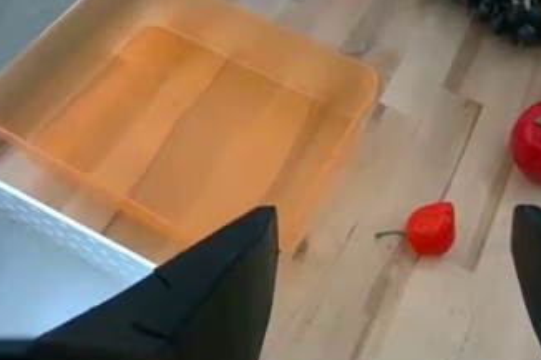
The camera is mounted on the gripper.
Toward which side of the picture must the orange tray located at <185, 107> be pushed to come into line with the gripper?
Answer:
right
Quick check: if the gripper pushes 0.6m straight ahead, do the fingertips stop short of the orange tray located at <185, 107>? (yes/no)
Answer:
no
